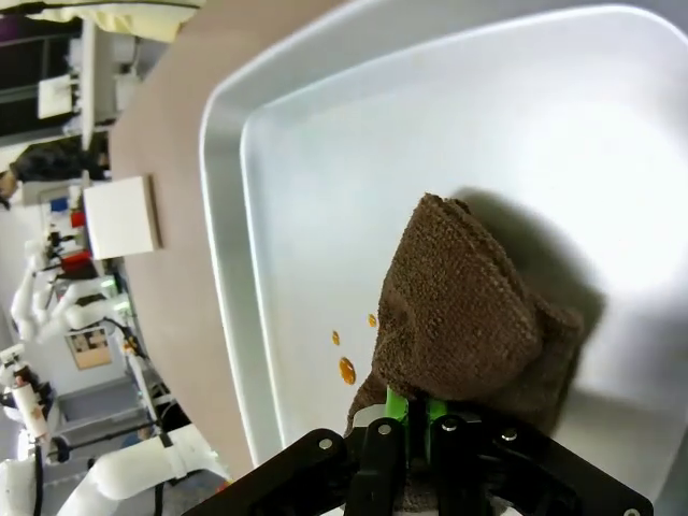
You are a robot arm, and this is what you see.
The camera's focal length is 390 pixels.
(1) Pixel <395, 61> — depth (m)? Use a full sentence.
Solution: Looking through the camera, pixel <395, 61> is about 0.140 m away.
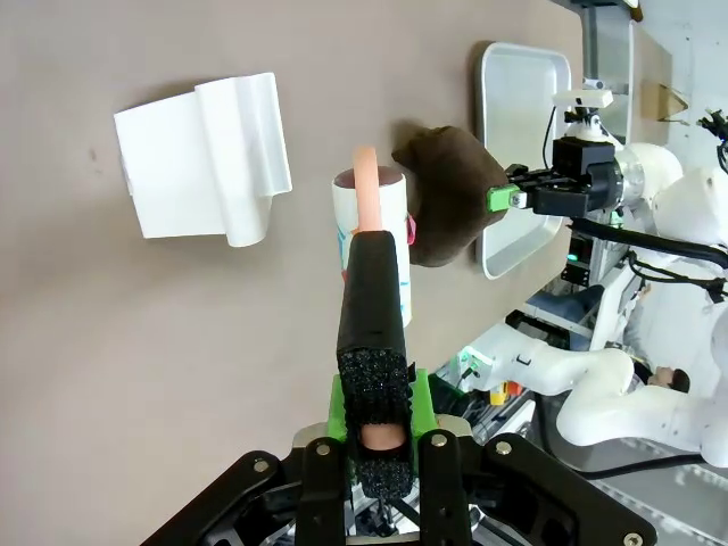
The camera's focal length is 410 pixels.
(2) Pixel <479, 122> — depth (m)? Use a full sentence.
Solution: Looking through the camera, pixel <479, 122> is about 0.517 m away.
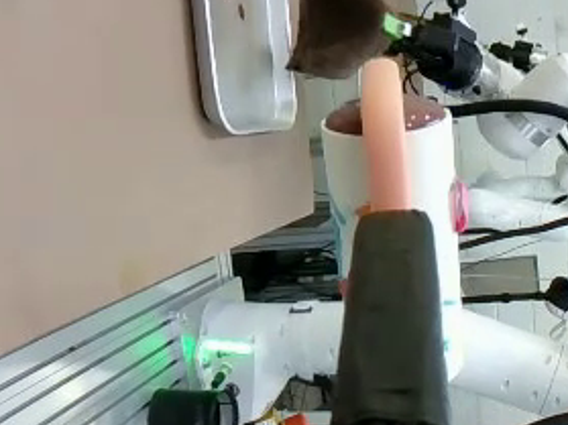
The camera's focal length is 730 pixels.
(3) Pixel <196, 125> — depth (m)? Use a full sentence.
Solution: Looking through the camera, pixel <196, 125> is about 0.845 m away.
